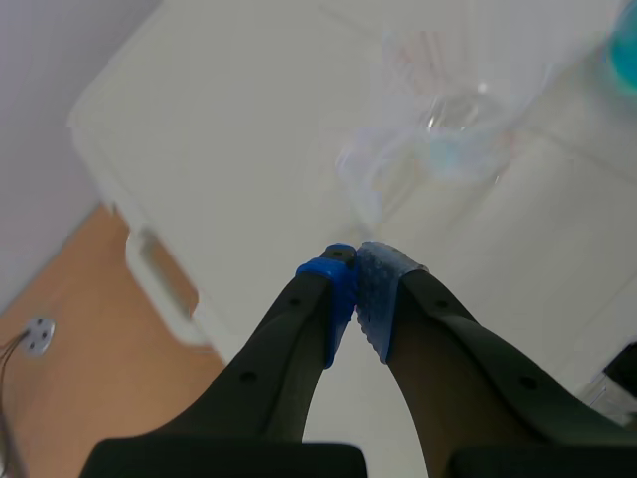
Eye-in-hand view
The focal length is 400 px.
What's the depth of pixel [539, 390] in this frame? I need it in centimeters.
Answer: 6.1
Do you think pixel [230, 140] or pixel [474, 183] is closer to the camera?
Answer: pixel [474, 183]
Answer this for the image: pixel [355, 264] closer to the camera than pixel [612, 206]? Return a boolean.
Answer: True
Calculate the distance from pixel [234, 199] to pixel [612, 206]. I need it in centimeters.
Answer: 27.3
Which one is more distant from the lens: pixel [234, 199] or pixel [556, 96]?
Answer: pixel [234, 199]
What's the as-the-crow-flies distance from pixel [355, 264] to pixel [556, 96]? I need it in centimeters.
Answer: 24.1
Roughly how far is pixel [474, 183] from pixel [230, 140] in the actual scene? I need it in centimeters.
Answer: 21.6
